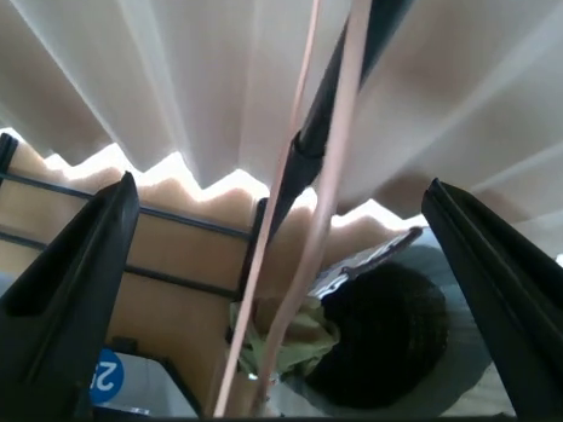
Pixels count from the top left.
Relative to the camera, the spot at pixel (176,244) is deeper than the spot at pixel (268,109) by 30 cm.
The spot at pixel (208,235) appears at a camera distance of 102 cm.
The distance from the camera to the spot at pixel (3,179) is 97 cm.
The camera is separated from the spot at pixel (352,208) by 106 cm.
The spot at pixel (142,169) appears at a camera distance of 99 cm.
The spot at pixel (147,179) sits 101 cm from the camera.
